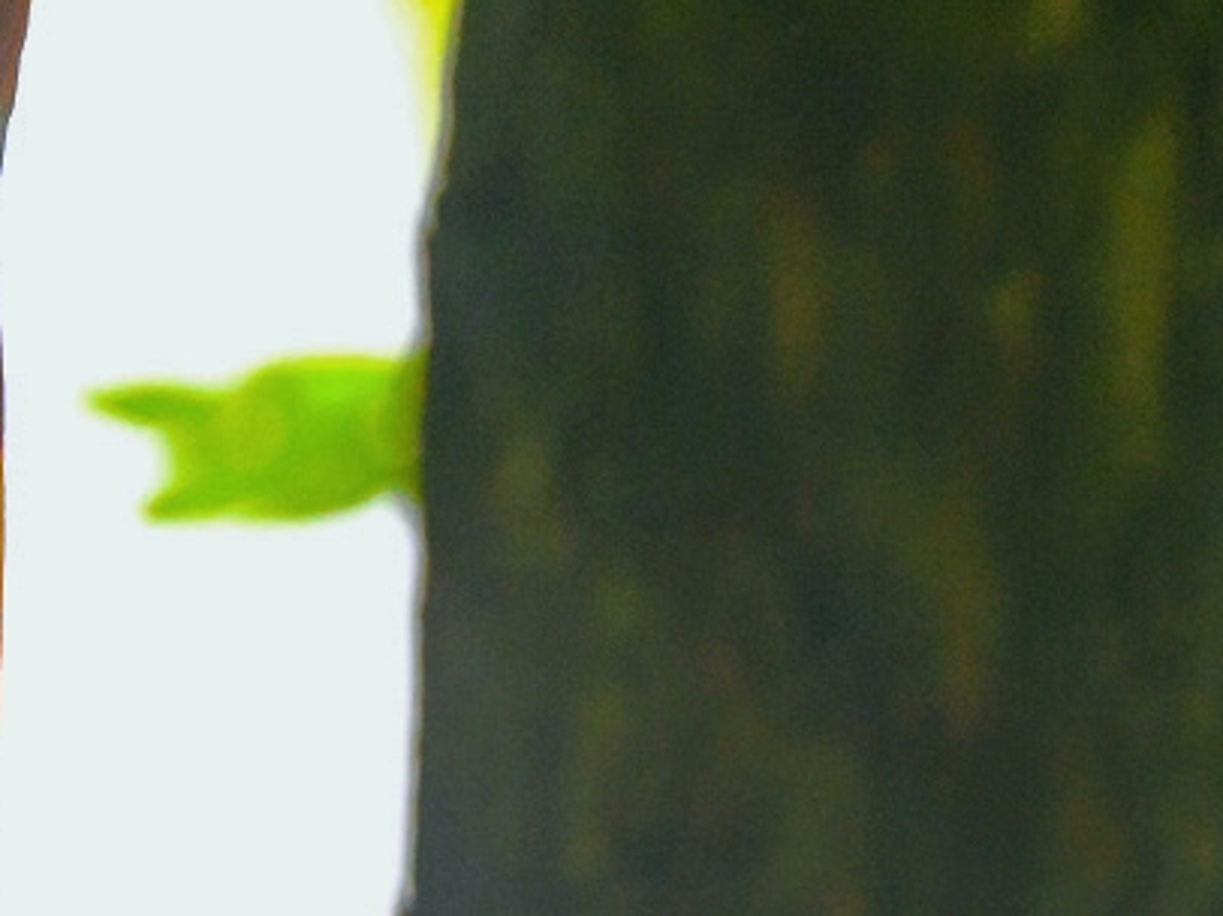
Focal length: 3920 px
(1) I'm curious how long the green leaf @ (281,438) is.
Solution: 3.5 inches.
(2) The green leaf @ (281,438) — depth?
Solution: 41.4 inches.
